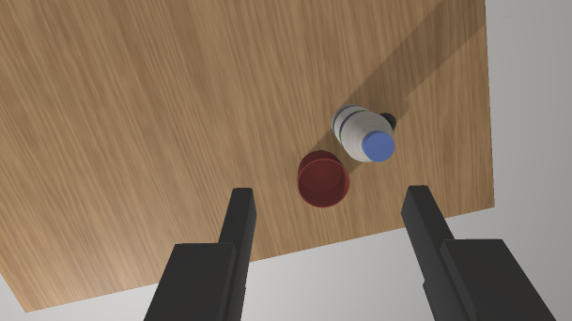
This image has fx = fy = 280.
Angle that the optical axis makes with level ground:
73°
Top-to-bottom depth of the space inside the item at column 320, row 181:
4.7 centimetres
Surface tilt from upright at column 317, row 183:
90°
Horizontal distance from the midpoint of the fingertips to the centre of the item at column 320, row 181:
9.6 centimetres
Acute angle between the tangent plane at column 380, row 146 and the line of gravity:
90°
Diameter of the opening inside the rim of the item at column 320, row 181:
6.9 centimetres
